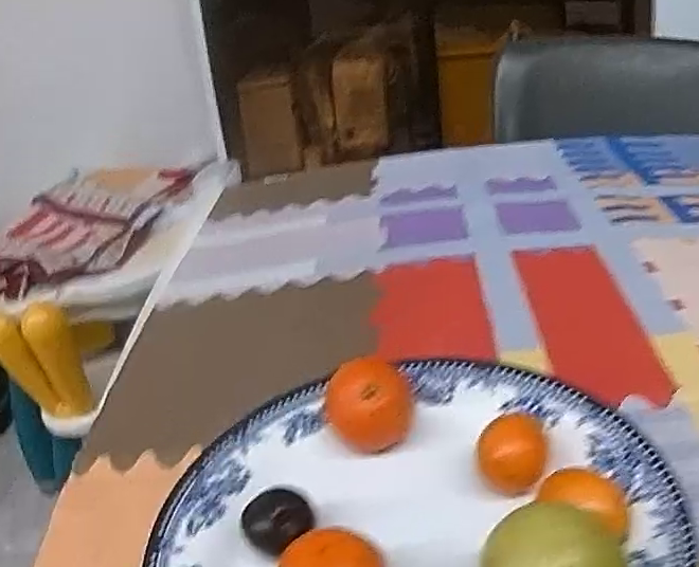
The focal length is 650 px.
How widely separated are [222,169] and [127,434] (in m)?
0.991

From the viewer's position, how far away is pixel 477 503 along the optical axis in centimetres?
25.0

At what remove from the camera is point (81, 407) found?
4.010 feet

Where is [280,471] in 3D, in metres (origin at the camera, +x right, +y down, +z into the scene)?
(-0.033, 0.083, 0.286)

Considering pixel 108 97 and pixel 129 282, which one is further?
pixel 108 97

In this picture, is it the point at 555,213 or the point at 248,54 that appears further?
the point at 248,54

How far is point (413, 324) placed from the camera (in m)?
0.384

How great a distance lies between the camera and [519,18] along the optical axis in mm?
1299

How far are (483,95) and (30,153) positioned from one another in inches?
47.13

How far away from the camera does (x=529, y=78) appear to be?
698 mm

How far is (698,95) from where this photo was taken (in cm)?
68.2

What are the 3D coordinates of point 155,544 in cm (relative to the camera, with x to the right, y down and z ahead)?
(-8.6, 10.3, 25.0)

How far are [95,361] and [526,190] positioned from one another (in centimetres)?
105.7

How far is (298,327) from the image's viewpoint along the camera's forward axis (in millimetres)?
406

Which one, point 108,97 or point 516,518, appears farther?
point 108,97

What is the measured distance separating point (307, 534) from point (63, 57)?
1645 mm

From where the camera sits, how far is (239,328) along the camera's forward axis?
0.420 metres
